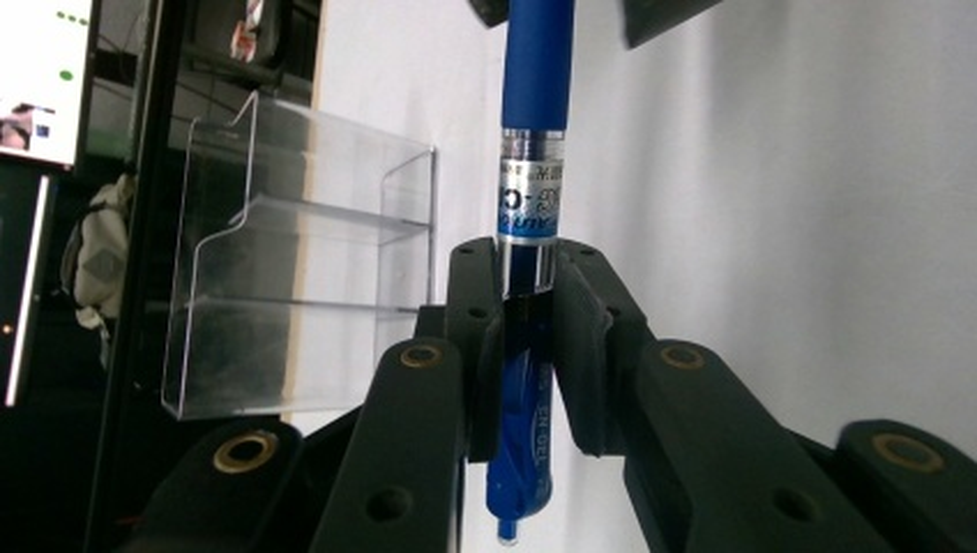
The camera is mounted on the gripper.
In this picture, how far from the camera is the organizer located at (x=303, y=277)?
It's 20.2cm away.
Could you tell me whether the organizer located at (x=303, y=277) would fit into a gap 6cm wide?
no
